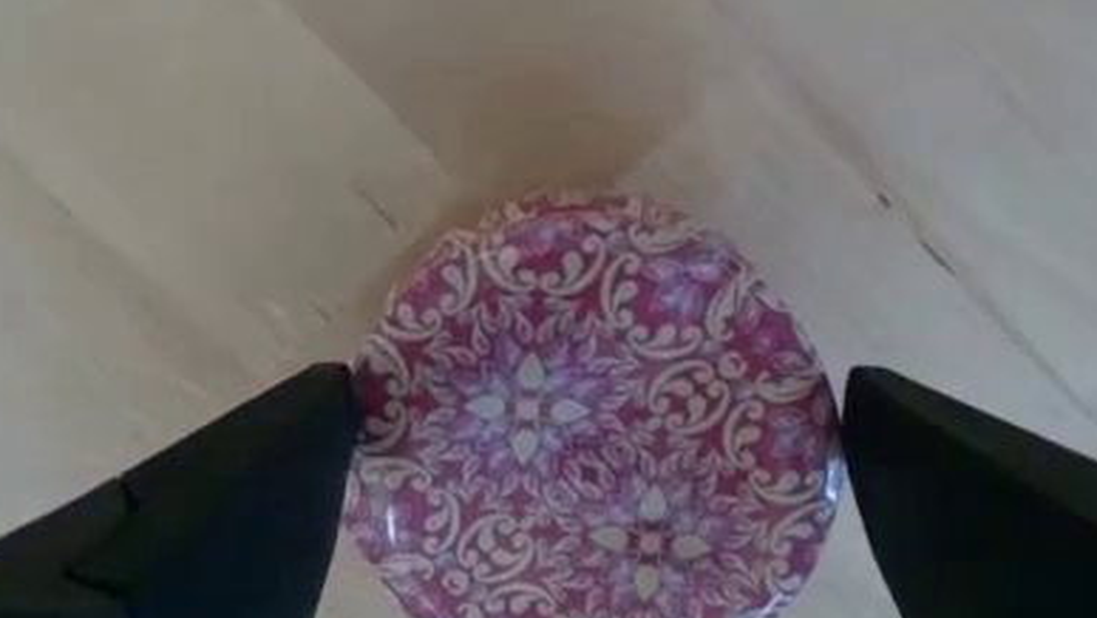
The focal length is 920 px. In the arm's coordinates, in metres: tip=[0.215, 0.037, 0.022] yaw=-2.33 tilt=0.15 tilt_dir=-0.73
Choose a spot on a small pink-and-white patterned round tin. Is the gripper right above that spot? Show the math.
Small pink-and-white patterned round tin: pixel (593, 435)
Where the gripper would land: (609, 404)
Offset right in the image ≈ -0.002 m
Offset up in the image ≈ -0.001 m
Image right, in the arm's axes = (cos(yaw), sin(yaw)) = (cos(-2.33), sin(-2.33)) = (-0.688, -0.725)
Image up, in the arm's axes = (-sin(yaw), cos(yaw)) = (0.725, -0.688)
Move = offset right × image right + offset up × image up = -0.002 × (-0.688, -0.725) + (-0.001) × (0.725, -0.688) = (0.001, 0.002) m
Goal = tip + move = (0.215, 0.037) + (0.001, 0.002) = (0.216, 0.039) m
Distance to move = √(0.001² + 0.002²) = 0.002 m
Lined up (within 0.02 m)? 0.002 < 0.02, so yes
